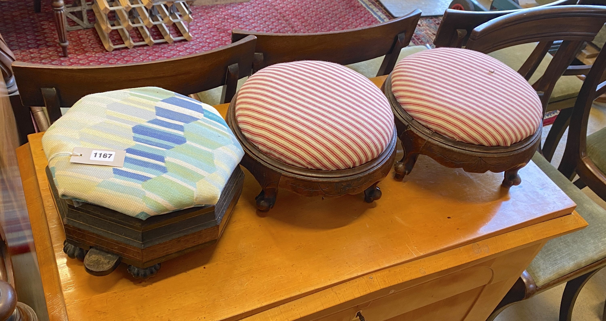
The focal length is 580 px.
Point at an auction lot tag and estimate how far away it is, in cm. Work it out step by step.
Location: (99, 157)
Edge pixels: (72, 155), (123, 158)
Size in pixels = √((123 − 72)² + (158 − 155)²) = 51 px
True size ≈ 7.7 cm
Depth = focal length × true size / size in pixels = 580 × 7.7 / 51 = 87.6 cm
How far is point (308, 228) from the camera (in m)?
1.09
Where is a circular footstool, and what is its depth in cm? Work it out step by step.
Location: (313, 131)
Edge pixels: (228, 110), (394, 151)
Size in pixels = √((394 − 228)² + (151 − 110)²) = 171 px
True size ≈ 29.5 cm
Depth = focal length × true size / size in pixels = 580 × 29.5 / 171 = 100.1 cm
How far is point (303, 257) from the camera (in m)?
1.04
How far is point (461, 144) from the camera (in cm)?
106.8
